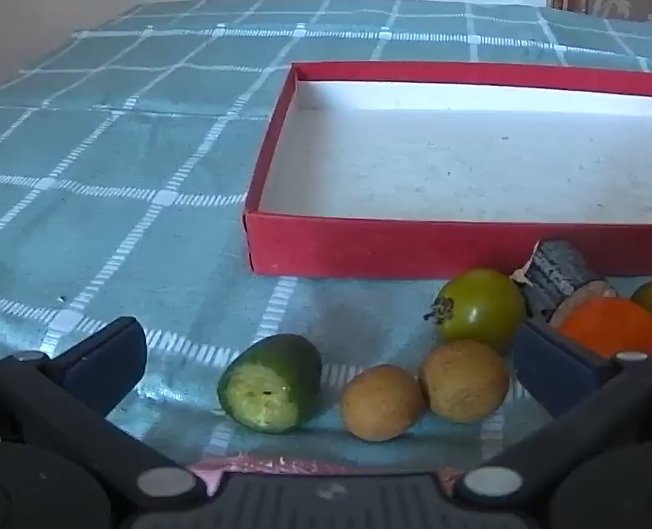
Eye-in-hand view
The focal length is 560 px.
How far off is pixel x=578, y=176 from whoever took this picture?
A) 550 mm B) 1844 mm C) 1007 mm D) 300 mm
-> D
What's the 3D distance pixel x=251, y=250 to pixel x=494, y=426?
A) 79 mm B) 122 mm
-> B
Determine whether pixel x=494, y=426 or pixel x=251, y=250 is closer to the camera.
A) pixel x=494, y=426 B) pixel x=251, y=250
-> A
